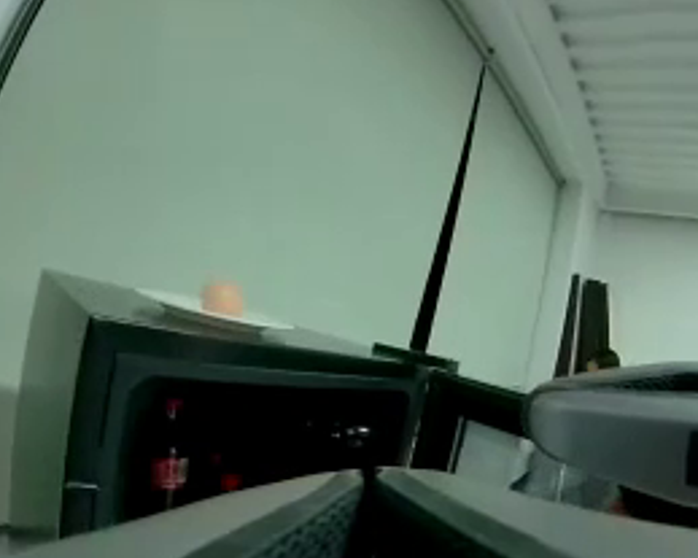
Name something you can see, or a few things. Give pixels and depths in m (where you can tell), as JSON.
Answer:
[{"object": "black fridge", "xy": [114, 394], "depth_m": 0.238}, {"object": "plate", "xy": [189, 311]}]

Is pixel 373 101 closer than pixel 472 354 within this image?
Yes

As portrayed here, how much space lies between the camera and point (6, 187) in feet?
2.106

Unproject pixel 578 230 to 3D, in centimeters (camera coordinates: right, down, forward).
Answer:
(197.9, -41.9, 320.5)

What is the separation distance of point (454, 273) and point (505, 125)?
1.037 meters

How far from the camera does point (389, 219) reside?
5.251ft

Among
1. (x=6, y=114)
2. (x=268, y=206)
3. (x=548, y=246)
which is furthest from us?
(x=548, y=246)

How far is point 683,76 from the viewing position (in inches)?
77.31

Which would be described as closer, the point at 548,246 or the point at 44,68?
the point at 44,68

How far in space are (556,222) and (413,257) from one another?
2195 mm

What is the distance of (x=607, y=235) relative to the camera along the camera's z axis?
3737mm

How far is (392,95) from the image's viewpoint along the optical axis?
1.499 metres

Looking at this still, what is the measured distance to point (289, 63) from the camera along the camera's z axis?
112.4 centimetres

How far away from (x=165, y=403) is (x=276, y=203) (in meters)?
0.724

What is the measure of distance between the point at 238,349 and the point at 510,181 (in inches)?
98.87

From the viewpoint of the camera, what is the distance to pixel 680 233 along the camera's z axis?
332.2cm

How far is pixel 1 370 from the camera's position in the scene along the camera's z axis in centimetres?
66.0

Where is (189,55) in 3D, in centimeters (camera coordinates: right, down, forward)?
(-39.3, -54.4, 88.9)
